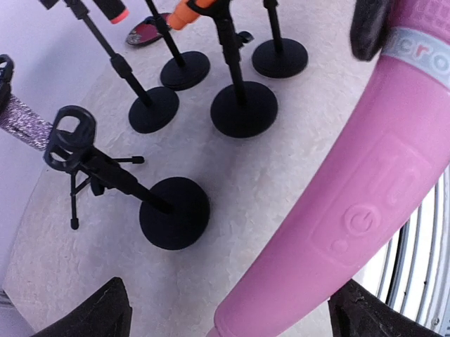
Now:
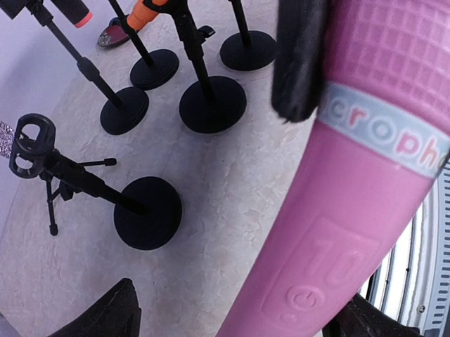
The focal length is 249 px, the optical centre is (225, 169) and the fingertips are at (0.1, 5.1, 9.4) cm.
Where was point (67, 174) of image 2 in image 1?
[102, 169]
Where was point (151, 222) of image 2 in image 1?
[178, 222]
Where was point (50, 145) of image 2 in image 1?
[89, 139]
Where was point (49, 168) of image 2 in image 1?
[85, 162]
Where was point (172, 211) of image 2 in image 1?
[200, 212]
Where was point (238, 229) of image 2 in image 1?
[264, 234]
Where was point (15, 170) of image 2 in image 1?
[50, 161]
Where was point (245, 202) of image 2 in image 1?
[273, 208]
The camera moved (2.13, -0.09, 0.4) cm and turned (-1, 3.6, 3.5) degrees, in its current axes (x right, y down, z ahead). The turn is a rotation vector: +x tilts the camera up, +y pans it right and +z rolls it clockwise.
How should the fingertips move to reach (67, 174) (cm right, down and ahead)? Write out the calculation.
Same point in image 1: (102, 169)
Lens distortion: too large to triangulate
Depth by eye: about 19.9 cm
Right of the camera: about -14.6 cm
Down from the camera: about 0.5 cm
From the fingertips = (right, down, depth) - fingertips = (-14.6, 0.5, 19.9) - (0.1, 5.1, 9.4) = (-14.7, -4.6, 10.5) cm
Would the fingertips close on that exact spot? no
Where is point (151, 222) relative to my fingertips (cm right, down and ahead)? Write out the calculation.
Same point in image 1: (178, 222)
Lens distortion: too large to triangulate
Depth by eye: about 33.9 cm
Right of the camera: about -10.6 cm
Down from the camera: about 7.6 cm
From the fingertips = (right, down, depth) - fingertips = (-10.6, 7.6, 33.9) - (0.1, 5.1, 9.4) = (-10.7, 2.5, 24.5) cm
Would the fingertips close on that exact spot? no
